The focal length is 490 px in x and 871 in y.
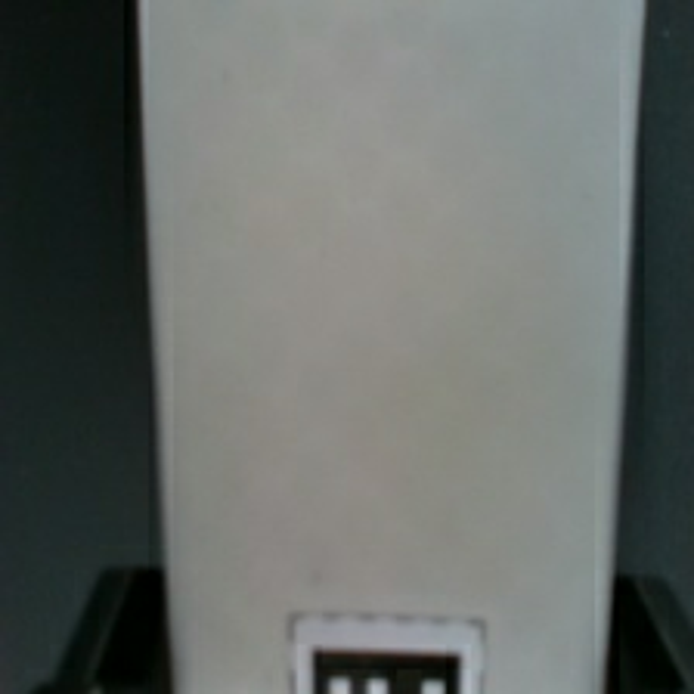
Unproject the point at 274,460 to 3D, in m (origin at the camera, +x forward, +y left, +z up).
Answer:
(0.057, 0.009, -0.008)

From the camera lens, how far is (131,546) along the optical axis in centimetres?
9.8

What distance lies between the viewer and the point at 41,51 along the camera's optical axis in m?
0.089

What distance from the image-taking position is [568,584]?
63 mm

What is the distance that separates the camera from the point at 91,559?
0.323ft

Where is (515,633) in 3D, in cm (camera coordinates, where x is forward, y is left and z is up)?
(6.4, -2.1, -2.1)

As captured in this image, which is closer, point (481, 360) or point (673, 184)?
point (481, 360)

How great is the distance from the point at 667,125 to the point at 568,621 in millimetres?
56

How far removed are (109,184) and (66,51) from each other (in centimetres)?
1.5

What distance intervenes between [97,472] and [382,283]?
6.8 cm

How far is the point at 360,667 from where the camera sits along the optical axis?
0.065m

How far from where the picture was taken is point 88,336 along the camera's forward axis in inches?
3.69

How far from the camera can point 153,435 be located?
0.314 feet

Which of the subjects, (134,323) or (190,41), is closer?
(190,41)

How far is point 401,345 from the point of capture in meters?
0.060

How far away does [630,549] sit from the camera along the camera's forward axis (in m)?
0.097

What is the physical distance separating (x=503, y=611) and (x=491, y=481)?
0.010 m

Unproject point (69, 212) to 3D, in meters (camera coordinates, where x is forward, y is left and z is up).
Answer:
(0.092, 0.053, 0.014)

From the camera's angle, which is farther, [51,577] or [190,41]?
[51,577]
